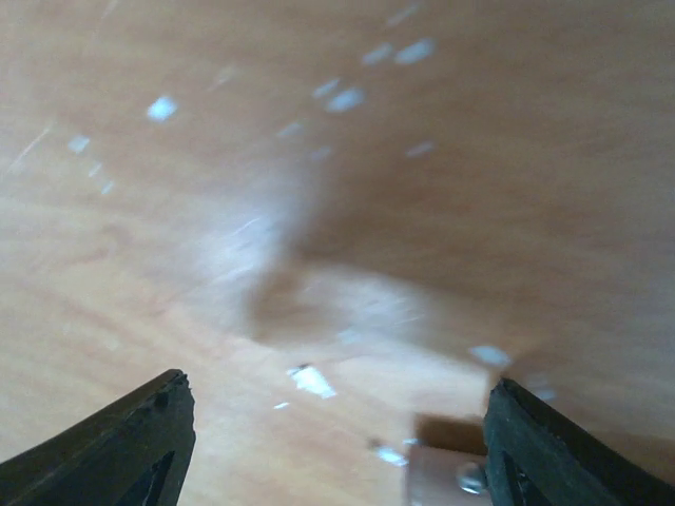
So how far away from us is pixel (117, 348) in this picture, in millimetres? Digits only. 128
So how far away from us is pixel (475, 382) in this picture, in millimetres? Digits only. 96
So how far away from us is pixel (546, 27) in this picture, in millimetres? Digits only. 65
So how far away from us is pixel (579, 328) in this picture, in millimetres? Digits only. 83
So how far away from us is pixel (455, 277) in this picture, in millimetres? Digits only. 87
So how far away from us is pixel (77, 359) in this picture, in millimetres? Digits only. 137
